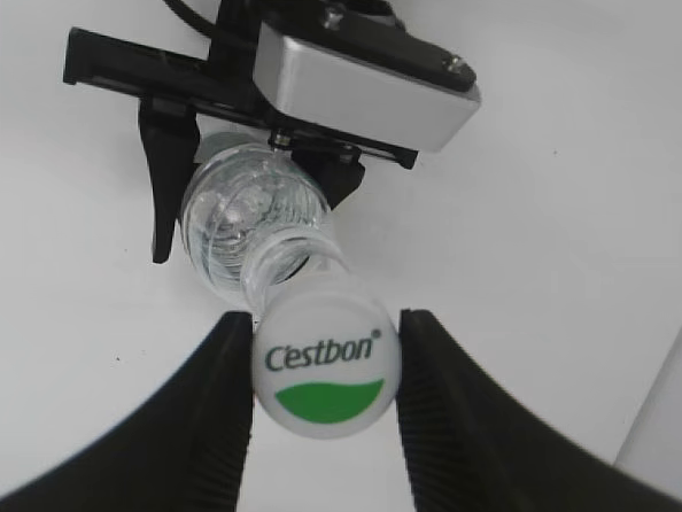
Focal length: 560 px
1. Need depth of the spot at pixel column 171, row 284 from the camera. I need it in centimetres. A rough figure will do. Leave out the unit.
32
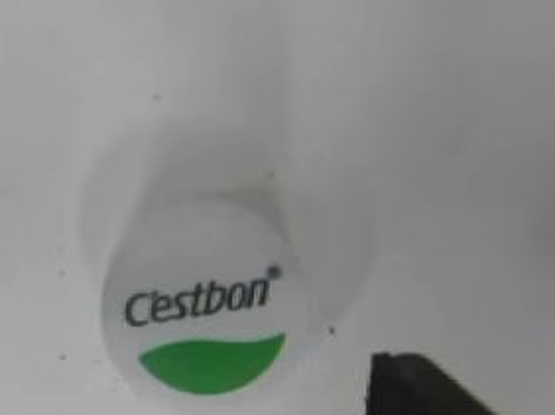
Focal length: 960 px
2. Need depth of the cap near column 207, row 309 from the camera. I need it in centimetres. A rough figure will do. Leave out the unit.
13
